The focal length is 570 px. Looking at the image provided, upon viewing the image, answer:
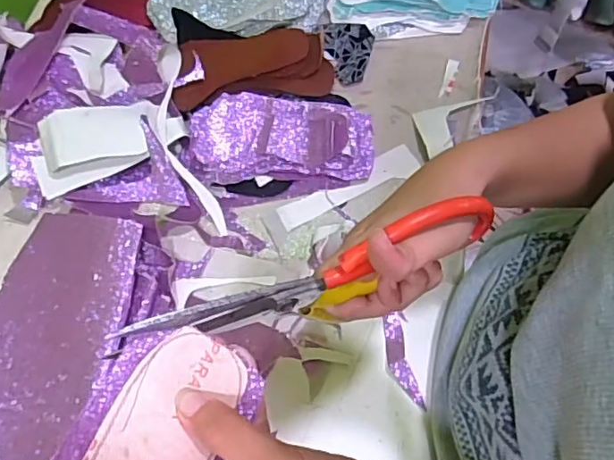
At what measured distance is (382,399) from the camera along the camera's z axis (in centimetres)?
52.8

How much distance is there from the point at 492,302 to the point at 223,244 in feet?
0.930

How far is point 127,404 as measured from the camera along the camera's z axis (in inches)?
9.85

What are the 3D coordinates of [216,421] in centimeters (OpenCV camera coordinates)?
(-3.7, 7.9, 24.6)

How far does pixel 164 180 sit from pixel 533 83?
4.133 ft

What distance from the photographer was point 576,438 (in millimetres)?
279

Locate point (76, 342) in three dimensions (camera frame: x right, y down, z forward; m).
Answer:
(-0.208, 0.099, 0.534)

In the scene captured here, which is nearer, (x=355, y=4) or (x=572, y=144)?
(x=572, y=144)

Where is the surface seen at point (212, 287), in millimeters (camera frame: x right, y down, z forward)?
(-94, 55, 581)

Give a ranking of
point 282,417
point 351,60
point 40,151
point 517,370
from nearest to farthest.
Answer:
point 517,370 < point 282,417 < point 40,151 < point 351,60

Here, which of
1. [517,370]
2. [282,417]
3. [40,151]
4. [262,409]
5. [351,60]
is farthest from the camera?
[351,60]

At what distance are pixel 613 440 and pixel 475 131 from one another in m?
0.432

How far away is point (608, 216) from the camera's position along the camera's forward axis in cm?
28.4

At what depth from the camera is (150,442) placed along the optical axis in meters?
0.247

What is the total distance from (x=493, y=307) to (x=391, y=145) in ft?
0.842

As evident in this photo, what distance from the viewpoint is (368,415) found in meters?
0.532

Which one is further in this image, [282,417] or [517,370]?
[282,417]

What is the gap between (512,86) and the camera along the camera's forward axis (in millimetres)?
1491

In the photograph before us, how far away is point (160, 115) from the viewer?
0.617 m

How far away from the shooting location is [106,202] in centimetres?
62.4

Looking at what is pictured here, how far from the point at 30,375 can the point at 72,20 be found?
399 mm

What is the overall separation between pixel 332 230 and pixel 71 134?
29.3cm

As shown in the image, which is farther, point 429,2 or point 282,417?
point 429,2
